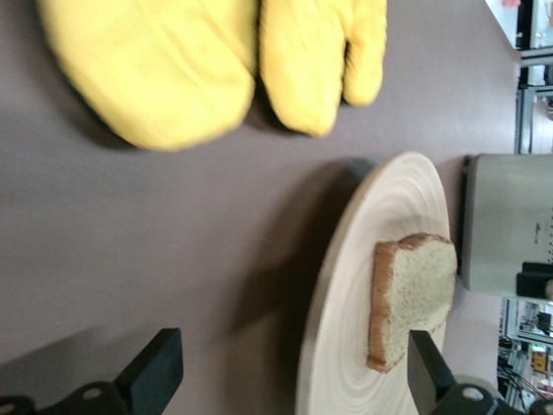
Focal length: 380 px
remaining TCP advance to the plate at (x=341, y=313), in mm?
~58 millimetres
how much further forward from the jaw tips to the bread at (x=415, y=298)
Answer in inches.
~5.4 inches
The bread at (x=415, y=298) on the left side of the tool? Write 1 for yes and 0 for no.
0
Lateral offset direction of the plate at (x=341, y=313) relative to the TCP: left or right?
right
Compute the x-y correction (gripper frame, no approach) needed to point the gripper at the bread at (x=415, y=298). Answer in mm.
86 millimetres to the right / 22 millimetres down
